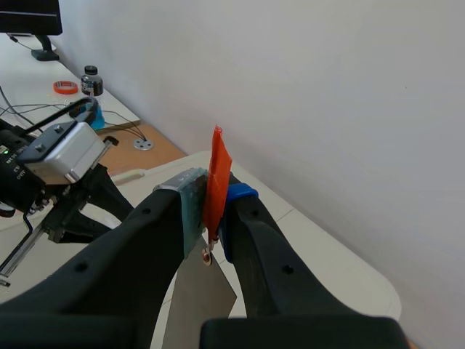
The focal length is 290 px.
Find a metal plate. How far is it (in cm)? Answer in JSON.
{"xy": [141, 145], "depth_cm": 107.5}
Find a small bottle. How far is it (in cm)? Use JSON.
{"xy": [91, 81], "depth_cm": 95.2}
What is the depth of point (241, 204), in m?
0.098
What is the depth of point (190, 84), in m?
0.956
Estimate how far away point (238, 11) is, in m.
0.740
